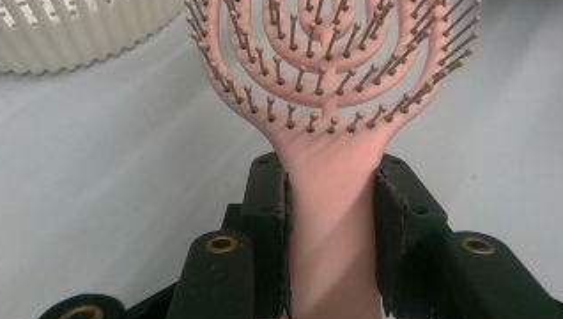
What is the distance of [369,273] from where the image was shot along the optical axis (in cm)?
8.7

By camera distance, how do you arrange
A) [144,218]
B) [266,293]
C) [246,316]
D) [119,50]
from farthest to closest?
[119,50]
[144,218]
[266,293]
[246,316]

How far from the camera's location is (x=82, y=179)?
0.543 feet

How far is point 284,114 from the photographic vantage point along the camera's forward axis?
0.09m

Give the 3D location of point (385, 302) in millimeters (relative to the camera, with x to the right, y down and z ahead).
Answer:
(23, 31, 83)

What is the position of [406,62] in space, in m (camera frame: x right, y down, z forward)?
(0.028, -0.022, 0.085)

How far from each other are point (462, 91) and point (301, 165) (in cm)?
16.3

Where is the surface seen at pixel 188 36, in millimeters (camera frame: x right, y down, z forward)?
(-51, -68, 213)

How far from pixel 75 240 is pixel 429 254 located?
0.445ft

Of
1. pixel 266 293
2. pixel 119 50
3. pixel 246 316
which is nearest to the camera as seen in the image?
pixel 246 316

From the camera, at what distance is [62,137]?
17.4cm

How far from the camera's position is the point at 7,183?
0.16 meters

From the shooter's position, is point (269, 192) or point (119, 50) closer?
point (269, 192)

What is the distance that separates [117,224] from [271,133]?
0.321ft

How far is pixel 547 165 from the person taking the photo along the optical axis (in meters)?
0.19

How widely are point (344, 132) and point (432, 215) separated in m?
0.03

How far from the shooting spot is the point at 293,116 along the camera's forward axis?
0.09 metres

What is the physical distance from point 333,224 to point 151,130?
0.398 ft

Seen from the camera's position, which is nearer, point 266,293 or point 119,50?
point 266,293

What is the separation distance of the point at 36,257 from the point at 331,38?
0.453 feet

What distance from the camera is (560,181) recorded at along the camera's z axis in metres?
0.19

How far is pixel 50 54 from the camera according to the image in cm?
17.5

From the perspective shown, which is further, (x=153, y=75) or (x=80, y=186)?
(x=153, y=75)
